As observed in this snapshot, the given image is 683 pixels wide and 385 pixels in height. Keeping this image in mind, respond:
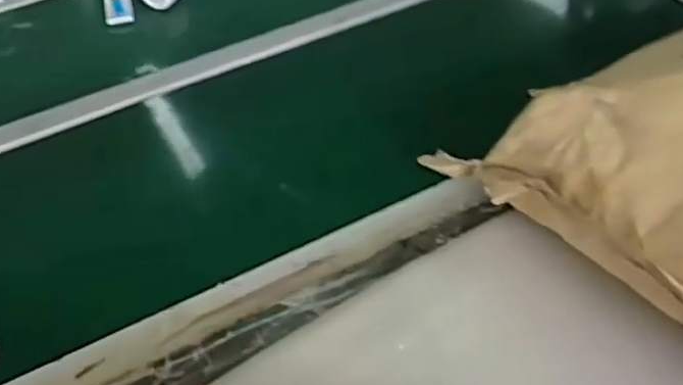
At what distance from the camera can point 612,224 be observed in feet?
1.582

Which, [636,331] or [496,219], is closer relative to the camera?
[636,331]

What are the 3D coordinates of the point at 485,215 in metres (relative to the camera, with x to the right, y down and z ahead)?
(0.130, 0.020, 0.634)

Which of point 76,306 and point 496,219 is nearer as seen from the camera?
point 496,219

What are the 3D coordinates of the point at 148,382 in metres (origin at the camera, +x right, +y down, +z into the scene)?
(-0.158, 0.152, 0.508)

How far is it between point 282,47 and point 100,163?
0.295 m

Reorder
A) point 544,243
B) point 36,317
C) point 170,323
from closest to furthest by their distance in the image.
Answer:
1. point 170,323
2. point 544,243
3. point 36,317

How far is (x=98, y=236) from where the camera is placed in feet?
2.704

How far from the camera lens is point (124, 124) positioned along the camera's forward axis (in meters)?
0.812

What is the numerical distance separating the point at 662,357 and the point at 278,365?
0.302m

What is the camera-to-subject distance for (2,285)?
0.761 m

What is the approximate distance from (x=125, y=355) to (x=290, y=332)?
0.450 feet

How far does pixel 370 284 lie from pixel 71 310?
0.448 meters

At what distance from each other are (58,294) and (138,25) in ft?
1.323

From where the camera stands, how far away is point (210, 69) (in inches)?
33.55

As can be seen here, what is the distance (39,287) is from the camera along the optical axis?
0.787 meters

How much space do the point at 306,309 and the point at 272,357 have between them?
0.164 ft

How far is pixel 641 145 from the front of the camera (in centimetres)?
46.6

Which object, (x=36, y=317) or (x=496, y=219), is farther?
(x=36, y=317)

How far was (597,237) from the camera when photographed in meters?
0.500

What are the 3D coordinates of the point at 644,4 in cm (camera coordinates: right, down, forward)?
(42.1, -27.1, 96.4)

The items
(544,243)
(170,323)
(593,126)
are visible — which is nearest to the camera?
(593,126)

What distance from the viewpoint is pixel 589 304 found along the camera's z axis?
605mm
